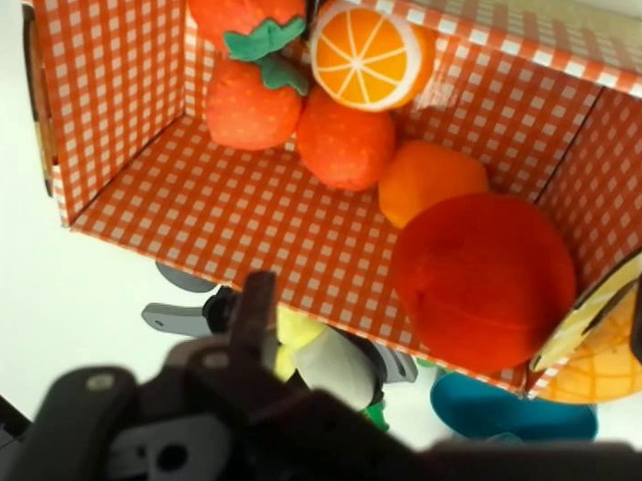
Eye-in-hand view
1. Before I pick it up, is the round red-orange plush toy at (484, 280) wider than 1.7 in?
Yes
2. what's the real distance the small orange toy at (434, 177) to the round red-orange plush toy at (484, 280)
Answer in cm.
7.8 cm or so.
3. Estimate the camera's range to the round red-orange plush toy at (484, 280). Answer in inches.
Maybe 10.6 in.
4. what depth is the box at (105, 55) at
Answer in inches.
Roughly 12.4 in.
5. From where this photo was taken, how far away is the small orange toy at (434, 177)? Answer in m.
The camera is 0.332 m from the small orange toy at (434, 177).
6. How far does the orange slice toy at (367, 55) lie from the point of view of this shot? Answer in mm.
Maybe 292 mm.
